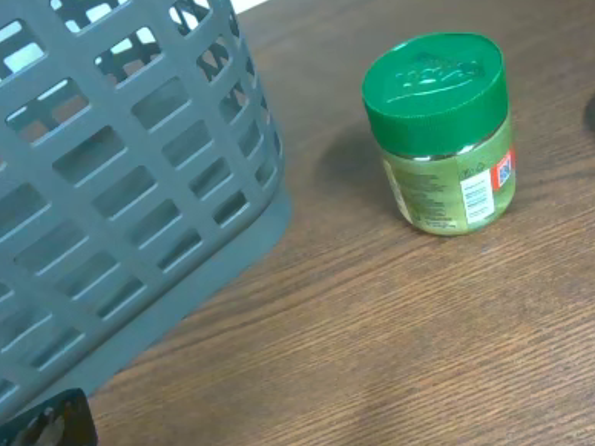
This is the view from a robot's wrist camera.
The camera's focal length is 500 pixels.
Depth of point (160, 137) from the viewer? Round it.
~0.23 metres.

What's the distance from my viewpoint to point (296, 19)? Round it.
~0.51 metres.

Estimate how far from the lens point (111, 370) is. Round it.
~0.29 metres.

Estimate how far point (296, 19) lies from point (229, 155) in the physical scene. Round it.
~0.31 metres.

